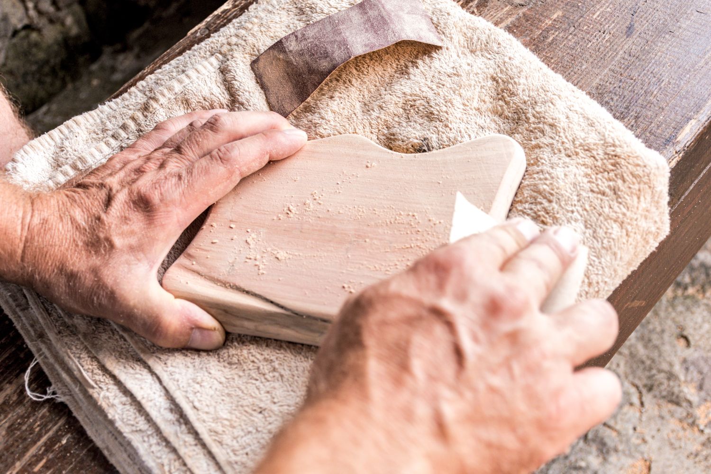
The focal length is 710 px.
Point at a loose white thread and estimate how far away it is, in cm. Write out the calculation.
Position in the image: (37, 395)
Edges: (25, 370), (58, 401)
Apparent span = √((58 − 25)² + (401 − 370)²) = 45 px
Actual span ≈ 3.0 cm
Depth = focal length × actual span ÷ apparent span = 710 × 3.0 ÷ 45 = 47.3 cm
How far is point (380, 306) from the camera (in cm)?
36.4
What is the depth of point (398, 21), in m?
0.53
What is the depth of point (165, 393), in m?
0.44
